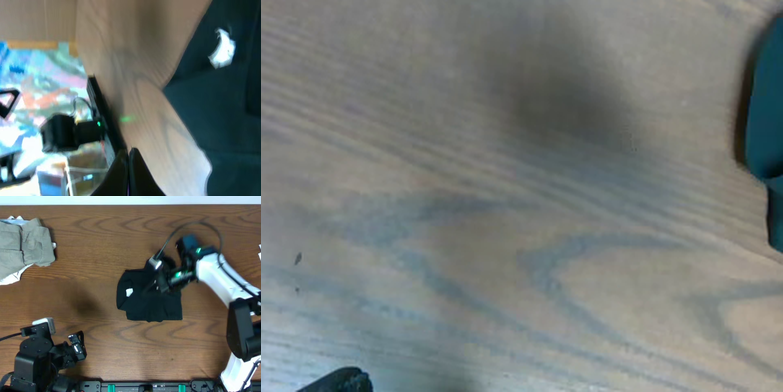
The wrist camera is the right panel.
The point at (458, 350) closer than 200mm to the lens? Write 1 for yes and 0 for no. 0
Let me know the depth of the point at (703, 231). (Unit: millimeters) No need to be exact. Just the number. 334
Judge whether the point at (751, 390) lies more than 500mm away from the camera. Write 1 for yes and 0 for no. 0
From the camera, how far is the point at (304, 234), in millimeters? No need to be exact. Just the number. 307
Please determine how far apart the point at (304, 234) and the point at (629, 360) are. (Unit: millimeters) No need to be exact. Just the number. 193
